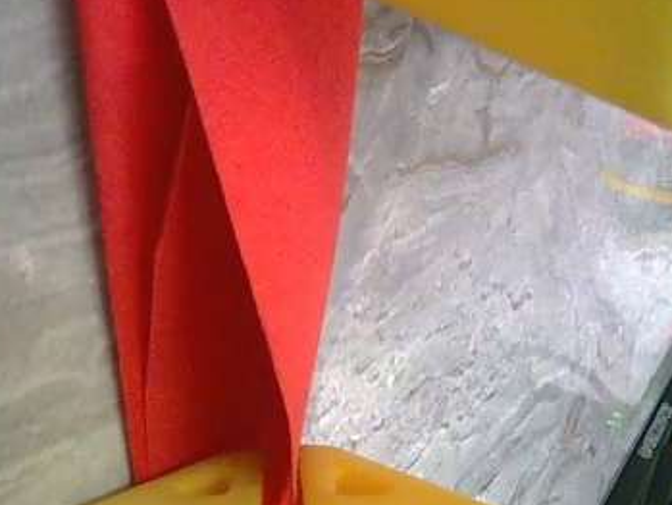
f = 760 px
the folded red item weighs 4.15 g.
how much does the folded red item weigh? 4.15 g
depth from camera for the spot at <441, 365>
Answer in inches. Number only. 5.8
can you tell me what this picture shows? a folded piece of red paper between yellow gripper parts, over a grey marbled surface, with the edge of something dark at the lower right.
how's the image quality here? it's a bit soft and grainy, with a bright glare on the grey surface at the right.
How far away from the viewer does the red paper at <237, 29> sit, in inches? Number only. 2.8
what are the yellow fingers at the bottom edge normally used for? gripping and holding things
